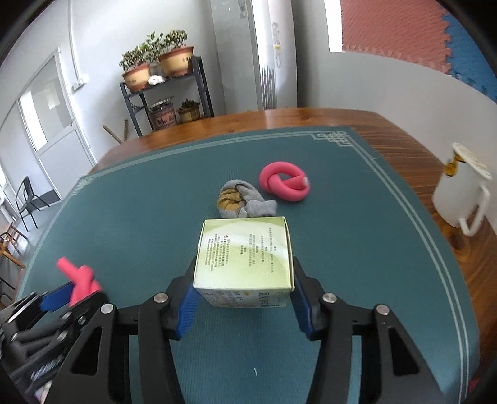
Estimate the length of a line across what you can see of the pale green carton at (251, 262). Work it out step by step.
Real size ~ 5.0 cm
Edge pixels: (196, 264), (292, 261)
Size in pixels = sqrt((292 - 196)**2 + (264 - 261)**2) = 96 px
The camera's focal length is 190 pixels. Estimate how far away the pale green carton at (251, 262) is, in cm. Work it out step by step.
Distance from the camera = focal length * real size / size in pixels = 190 * 5.0 / 96 = 9.9 cm
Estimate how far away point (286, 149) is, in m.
0.31
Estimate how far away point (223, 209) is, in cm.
19.0
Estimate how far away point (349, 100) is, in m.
0.63
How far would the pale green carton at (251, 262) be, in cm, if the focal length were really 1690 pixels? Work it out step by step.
Distance from the camera = focal length * real size / size in pixels = 1690 * 5.0 / 96 = 88.0 cm
